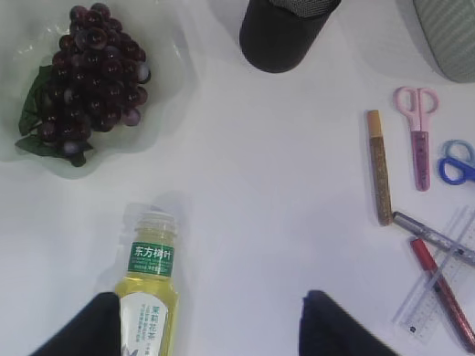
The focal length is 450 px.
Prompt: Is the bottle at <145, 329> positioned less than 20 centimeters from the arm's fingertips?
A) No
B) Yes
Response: A) No

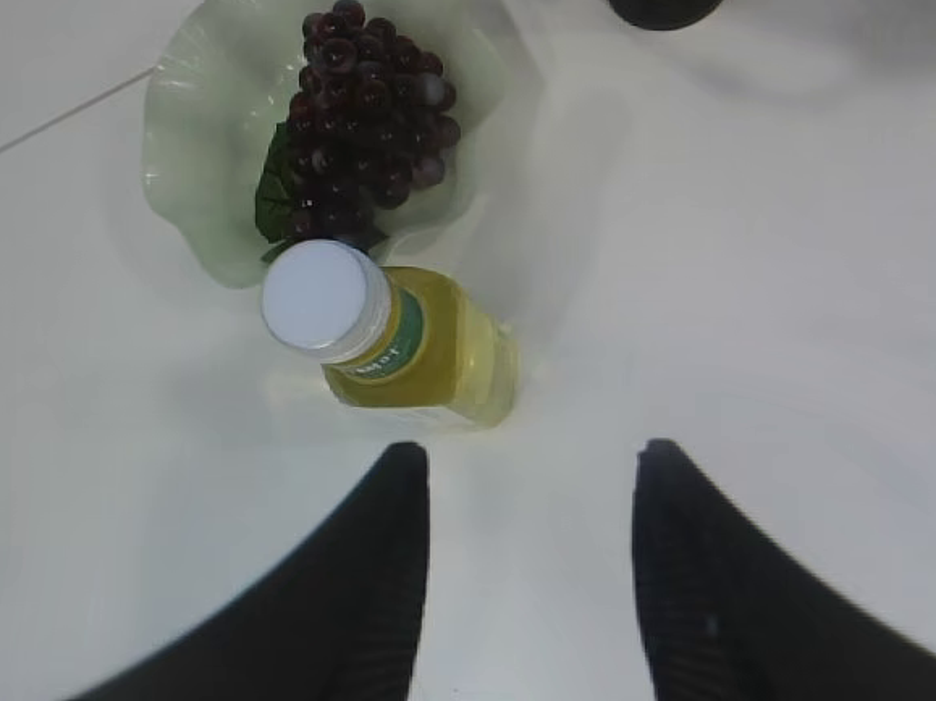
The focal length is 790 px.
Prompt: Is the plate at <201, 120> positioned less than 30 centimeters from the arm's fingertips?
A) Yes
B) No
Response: B) No

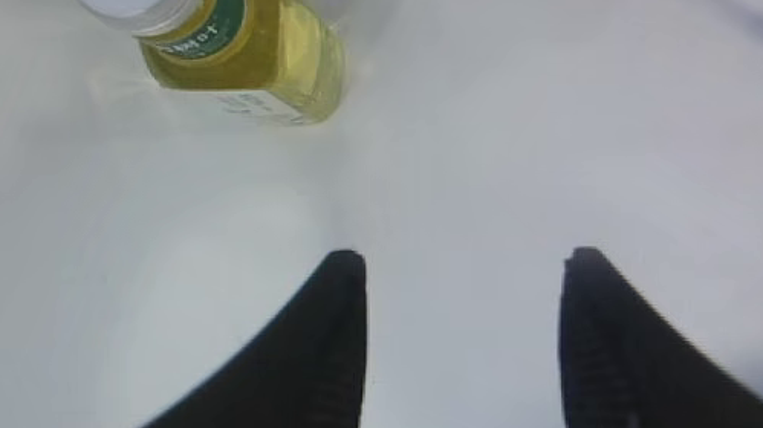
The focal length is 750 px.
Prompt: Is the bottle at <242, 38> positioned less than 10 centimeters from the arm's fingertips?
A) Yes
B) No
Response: B) No

